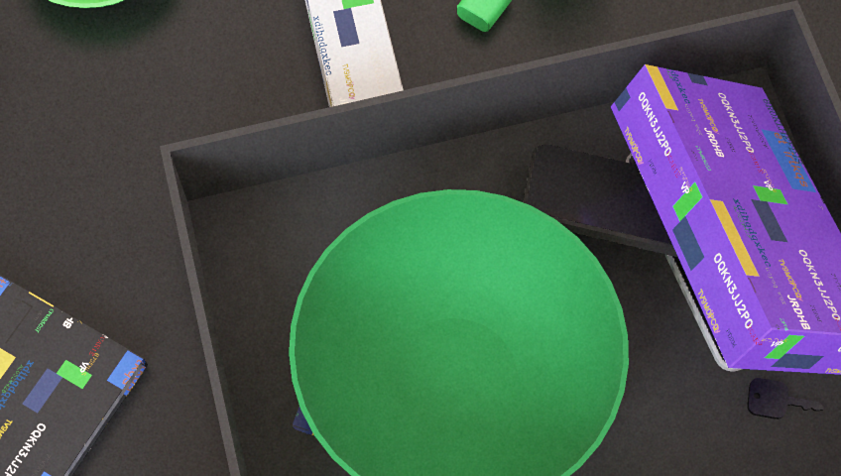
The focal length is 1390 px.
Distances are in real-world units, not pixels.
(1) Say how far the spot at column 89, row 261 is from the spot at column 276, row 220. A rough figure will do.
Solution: Around 0.12m
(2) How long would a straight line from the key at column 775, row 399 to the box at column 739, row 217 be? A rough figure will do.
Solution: Around 0.13m
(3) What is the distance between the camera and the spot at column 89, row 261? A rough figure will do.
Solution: Around 0.87m
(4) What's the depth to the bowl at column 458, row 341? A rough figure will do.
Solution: Around 0.84m
